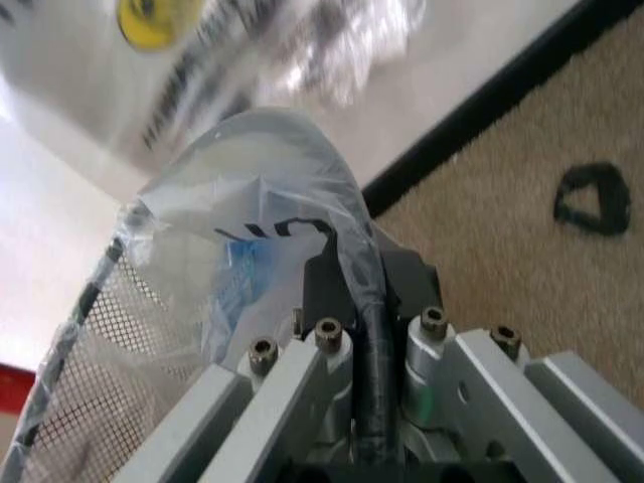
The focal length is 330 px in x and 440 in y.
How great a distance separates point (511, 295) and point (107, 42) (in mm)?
454

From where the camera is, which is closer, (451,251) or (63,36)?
(63,36)

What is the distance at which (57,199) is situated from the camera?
447mm

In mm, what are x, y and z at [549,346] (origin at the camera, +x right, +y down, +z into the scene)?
(223, 74, 311)

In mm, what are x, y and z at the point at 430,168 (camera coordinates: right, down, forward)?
(159, -81, 462)

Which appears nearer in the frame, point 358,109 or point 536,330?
point 536,330

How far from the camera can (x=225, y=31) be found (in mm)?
313

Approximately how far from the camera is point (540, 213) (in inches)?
14.01

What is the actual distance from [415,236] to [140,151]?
0.35 meters

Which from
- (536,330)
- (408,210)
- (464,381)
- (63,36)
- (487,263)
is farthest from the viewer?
(408,210)

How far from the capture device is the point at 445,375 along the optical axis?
85mm

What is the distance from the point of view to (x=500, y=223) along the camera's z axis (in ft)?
1.25

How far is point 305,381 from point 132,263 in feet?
0.58

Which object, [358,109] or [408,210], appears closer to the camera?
[358,109]

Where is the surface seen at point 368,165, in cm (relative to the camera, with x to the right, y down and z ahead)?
(7.1, -8.3, 45.8)

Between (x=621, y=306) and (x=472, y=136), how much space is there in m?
0.22

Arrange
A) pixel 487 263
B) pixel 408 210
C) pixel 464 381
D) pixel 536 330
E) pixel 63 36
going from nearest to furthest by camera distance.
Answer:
pixel 464 381 → pixel 63 36 → pixel 536 330 → pixel 487 263 → pixel 408 210

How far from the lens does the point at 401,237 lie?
47.1 cm

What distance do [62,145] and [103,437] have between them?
8.47 inches

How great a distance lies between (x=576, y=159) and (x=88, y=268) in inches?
27.32

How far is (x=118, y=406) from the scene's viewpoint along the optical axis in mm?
199

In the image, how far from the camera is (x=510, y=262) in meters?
0.36

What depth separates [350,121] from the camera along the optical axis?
41.1cm
